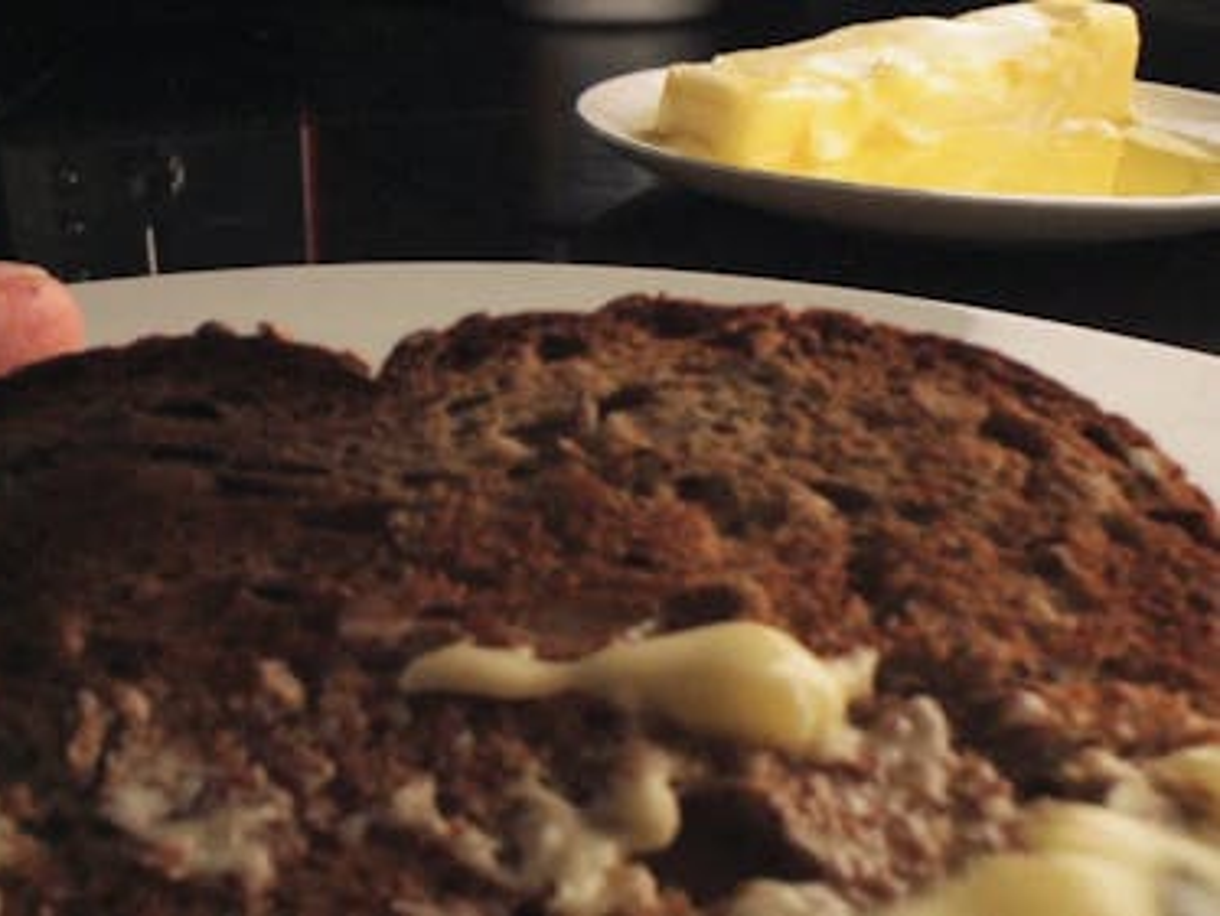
longest dimension the melted butter on bread at (x=683, y=682)
0.030m.

distance camera the melted butter on bread at (x=683, y=682)
0.179m.

